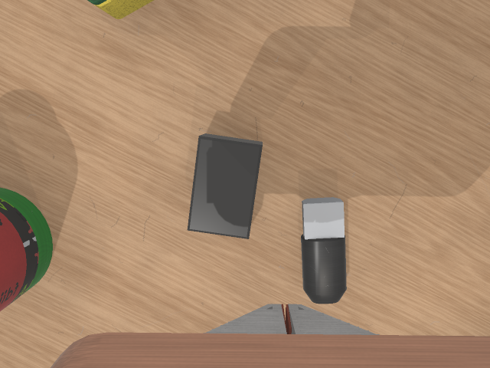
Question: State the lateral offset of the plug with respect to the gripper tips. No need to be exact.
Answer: right: 2 cm

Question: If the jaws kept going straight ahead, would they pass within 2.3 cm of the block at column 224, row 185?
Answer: no

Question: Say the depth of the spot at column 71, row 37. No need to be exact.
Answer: 22 cm

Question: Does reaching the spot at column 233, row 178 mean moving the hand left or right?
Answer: left

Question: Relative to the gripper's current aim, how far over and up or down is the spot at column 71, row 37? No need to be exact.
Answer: left: 10 cm; up: 11 cm

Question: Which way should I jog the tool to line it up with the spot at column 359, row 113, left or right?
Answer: right

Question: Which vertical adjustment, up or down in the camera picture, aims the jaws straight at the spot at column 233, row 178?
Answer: up

